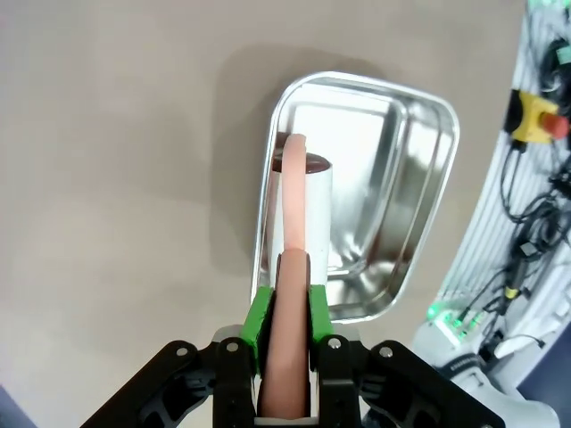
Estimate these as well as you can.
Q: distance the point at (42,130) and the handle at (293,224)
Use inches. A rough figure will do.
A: about 7 inches
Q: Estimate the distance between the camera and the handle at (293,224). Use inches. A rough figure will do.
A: about 6 inches
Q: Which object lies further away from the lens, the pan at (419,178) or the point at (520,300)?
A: the point at (520,300)
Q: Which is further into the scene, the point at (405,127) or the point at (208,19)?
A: the point at (405,127)
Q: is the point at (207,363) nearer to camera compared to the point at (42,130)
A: yes
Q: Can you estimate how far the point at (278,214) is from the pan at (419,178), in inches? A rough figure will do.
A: about 4 inches
